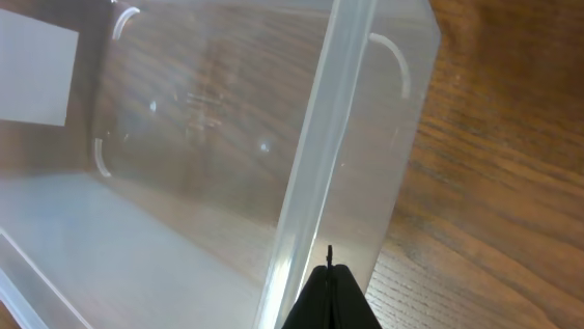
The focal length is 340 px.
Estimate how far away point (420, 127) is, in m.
0.209
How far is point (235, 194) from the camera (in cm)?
25.8
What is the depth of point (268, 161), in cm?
24.6
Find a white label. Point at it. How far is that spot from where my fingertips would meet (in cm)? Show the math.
Where the fingertips would meet: pixel (328, 292), depth ≈ 9.5 cm
White label: pixel (37, 45), depth ≈ 32.2 cm
Forward = object depth − fingertip depth = 32.2 − 9.5 = 22.7 cm
Right of the fingertips ≈ -28.1 cm
Down from the fingertips ≈ -15.4 cm
Distance = √(forward² + right² + down²) = √(22.7² + (-28.1)² + (-15.4)²) = 39.3 cm
